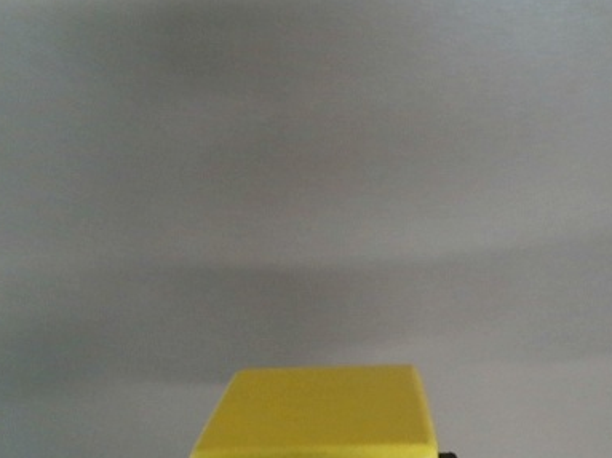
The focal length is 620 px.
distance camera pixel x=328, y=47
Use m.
0.213 m
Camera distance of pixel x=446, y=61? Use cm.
21.0 cm
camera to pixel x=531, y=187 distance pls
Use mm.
223 mm
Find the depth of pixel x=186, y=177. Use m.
0.234 m
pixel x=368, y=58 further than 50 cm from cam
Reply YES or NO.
NO
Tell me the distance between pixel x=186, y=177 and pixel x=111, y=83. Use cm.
4.1 cm
